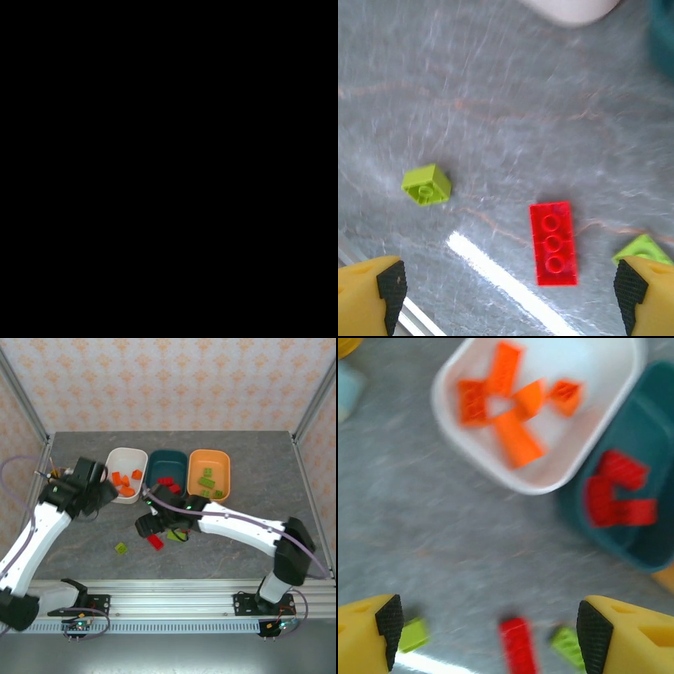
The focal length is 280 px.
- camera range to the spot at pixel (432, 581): 12 inches
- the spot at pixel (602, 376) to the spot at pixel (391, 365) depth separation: 3 inches
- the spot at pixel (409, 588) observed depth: 11 inches
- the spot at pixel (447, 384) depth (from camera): 10 inches
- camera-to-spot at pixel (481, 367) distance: 13 inches
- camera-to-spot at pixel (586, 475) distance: 12 inches
